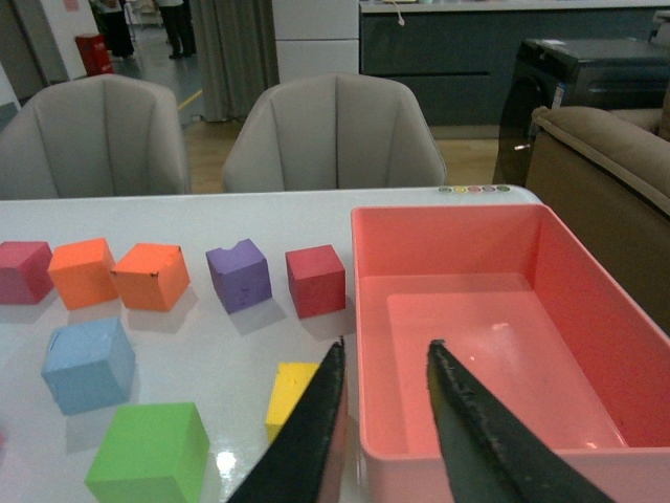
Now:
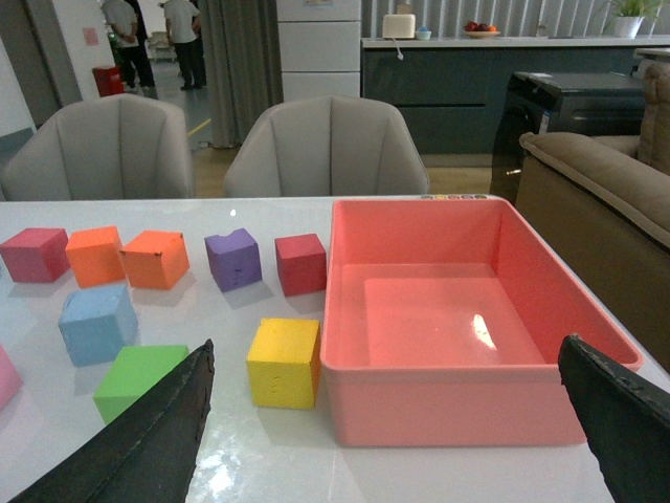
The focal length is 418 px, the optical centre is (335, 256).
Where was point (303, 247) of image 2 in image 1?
[318, 264]
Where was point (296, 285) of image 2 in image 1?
[311, 305]
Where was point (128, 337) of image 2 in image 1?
[124, 381]
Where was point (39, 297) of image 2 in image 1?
[22, 322]
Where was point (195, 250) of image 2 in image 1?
[195, 262]
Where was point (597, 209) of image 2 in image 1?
[618, 192]
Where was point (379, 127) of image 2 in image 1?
[390, 110]
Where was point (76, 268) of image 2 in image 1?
[62, 290]
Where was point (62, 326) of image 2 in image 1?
[46, 375]
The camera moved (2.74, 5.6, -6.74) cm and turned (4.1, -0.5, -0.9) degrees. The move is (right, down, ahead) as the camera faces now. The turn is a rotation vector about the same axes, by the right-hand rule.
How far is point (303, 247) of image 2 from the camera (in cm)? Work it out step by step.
In image 1: (318, 264)
Lens distortion: small
Corrected for the turn = (318, 264) rotated by (-4.1, 0.5, 0.9) degrees = (321, 294)
Shift in y = 294 − 247 = 47 px
Pixels from centre = 294 − 256 = 38 px
Depth = (focal length × move down − pixels from centre × move ahead) ÷ shift = (418 × 5.6 − 38 × (-6.74)) ÷ 47 = (2340.8 − (-256.12)) ÷ 47 = 2596.92 ÷ 47 = 55.3 cm
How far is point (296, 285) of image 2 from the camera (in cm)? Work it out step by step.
In image 1: (311, 305)
Lens distortion: small
Corrected for the turn = (311, 305) rotated by (-4.1, 0.5, 0.9) degrees = (313, 335)
Shift in y = 335 − 285 = 50 px
Pixels from centre = 335 − 256 = 79 px
Depth = (focal length × move down − pixels from centre × move ahead) ÷ shift = (418 × 5.6 − 79 × (-6.74)) ÷ 50 = (2340.8 − (-532.46)) ÷ 50 = 2873.26 ÷ 50 = 57.5 cm
